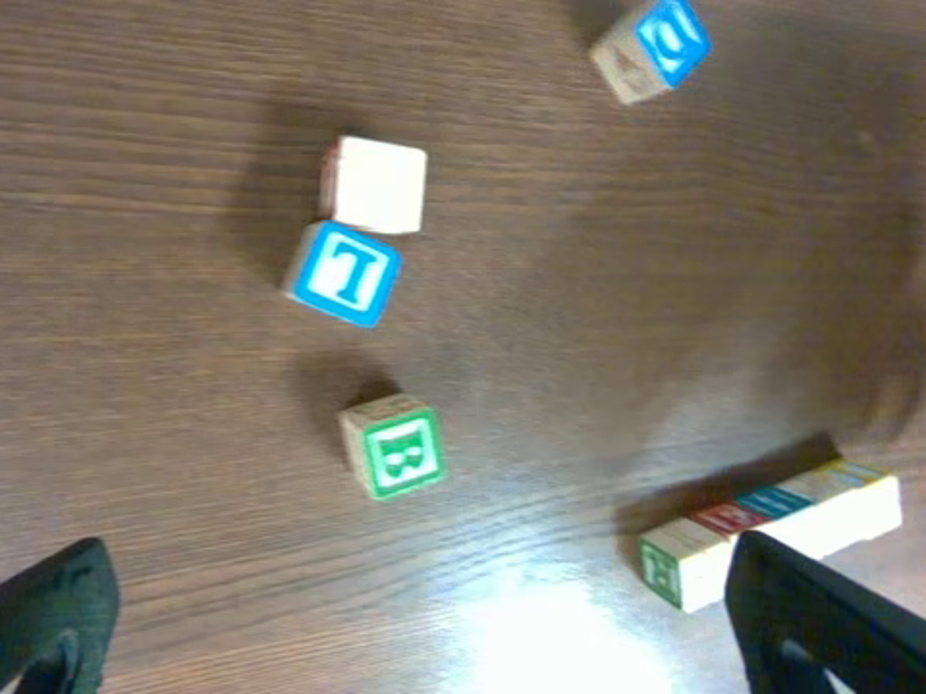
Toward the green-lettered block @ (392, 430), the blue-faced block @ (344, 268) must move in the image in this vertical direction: down.
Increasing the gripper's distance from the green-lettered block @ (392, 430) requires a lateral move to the right.
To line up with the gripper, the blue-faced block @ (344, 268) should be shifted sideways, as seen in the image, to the right.
